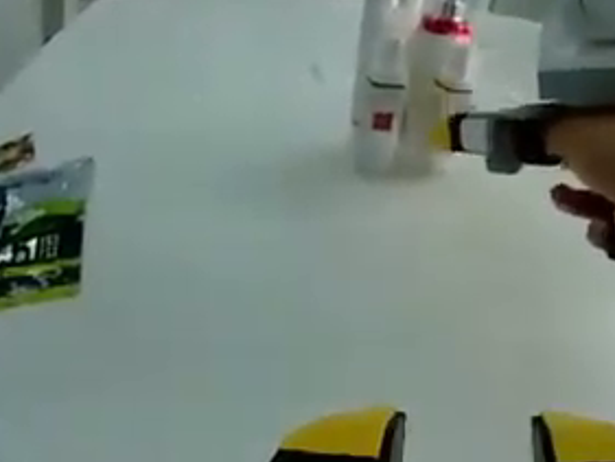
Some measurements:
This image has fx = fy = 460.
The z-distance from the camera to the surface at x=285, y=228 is 326 millimeters.
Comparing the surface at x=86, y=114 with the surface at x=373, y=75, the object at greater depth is the surface at x=86, y=114.
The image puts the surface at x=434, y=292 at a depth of 281 millimeters.
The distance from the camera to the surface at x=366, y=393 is 225 millimeters.
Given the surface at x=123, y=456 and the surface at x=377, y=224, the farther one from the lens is the surface at x=377, y=224.
